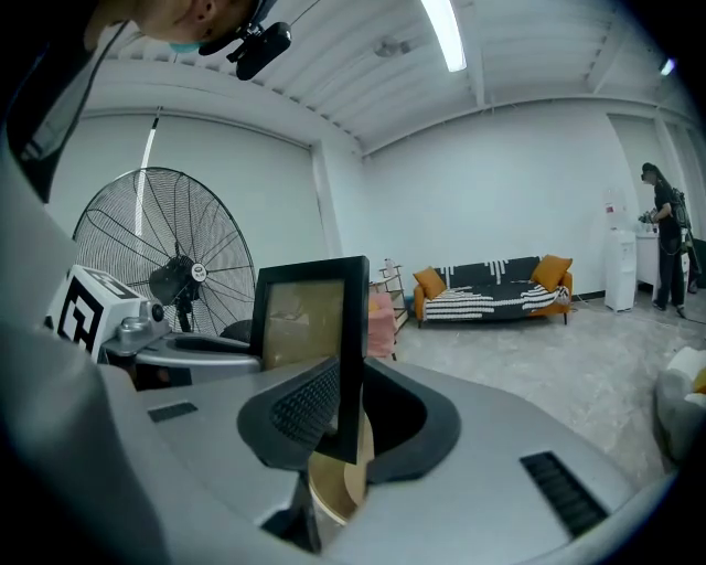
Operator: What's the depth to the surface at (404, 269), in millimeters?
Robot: Approximately 2462 millimeters.
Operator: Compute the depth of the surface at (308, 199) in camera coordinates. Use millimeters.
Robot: It's about 1782 millimeters away.
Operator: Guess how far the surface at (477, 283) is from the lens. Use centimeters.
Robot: It's roughly 184.7 centimeters from the lens.
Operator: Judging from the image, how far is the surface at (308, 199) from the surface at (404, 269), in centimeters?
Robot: About 165.8 centimeters, straight-line.
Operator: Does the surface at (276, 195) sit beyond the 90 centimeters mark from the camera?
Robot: yep
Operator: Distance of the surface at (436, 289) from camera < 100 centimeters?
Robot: nope
